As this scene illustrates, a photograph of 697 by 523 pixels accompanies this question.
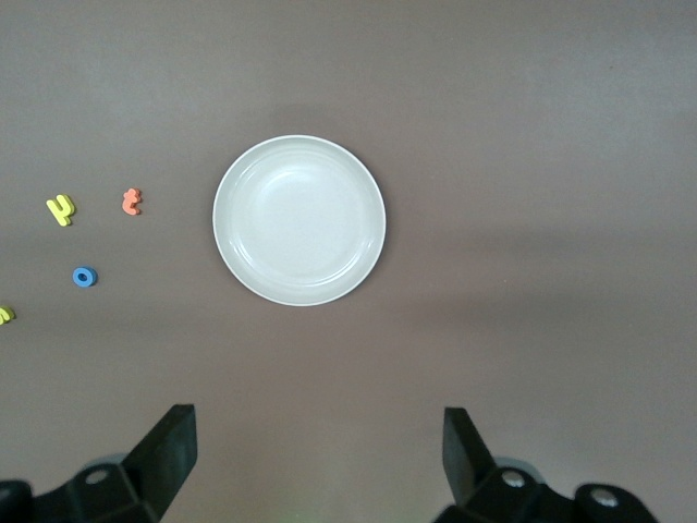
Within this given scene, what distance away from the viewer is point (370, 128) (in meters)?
0.48

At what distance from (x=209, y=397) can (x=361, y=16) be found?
507mm

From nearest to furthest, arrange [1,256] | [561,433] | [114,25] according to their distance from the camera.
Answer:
1. [114,25]
2. [1,256]
3. [561,433]

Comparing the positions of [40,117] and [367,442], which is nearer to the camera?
[40,117]

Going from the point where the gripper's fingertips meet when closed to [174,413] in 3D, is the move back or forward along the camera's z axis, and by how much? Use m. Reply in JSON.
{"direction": "back", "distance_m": 0.024}

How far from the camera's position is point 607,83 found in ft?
1.53

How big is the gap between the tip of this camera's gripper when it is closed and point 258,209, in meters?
0.37

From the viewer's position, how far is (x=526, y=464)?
60.0 centimetres

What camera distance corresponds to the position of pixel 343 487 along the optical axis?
612 millimetres

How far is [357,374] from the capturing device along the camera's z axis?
1.847 feet

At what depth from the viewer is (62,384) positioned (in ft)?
1.87

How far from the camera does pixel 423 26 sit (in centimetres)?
45.2

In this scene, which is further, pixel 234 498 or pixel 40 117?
pixel 234 498

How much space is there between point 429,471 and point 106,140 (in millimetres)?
606

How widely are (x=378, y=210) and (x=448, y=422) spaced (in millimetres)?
362

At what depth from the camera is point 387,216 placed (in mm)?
506

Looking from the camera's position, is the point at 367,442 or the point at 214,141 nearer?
the point at 214,141

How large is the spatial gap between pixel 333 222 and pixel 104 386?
0.39 metres

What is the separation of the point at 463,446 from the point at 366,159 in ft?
1.34

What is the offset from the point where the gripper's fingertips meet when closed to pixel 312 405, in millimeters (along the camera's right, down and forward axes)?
(-43, 135, 412)

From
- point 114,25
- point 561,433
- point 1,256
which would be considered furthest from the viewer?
point 561,433

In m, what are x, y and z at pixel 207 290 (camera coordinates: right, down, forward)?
(-0.182, 0.034, 0.532)

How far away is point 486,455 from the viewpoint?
0.12 meters

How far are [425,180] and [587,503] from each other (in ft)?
1.41

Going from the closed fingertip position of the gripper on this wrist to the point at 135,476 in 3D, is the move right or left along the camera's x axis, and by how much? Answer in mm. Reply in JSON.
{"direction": "left", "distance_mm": 47}

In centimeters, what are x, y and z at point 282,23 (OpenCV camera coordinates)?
(-7.4, -25.9, 45.1)

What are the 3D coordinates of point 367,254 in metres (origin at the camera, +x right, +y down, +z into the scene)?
(0.019, -0.010, 0.503)
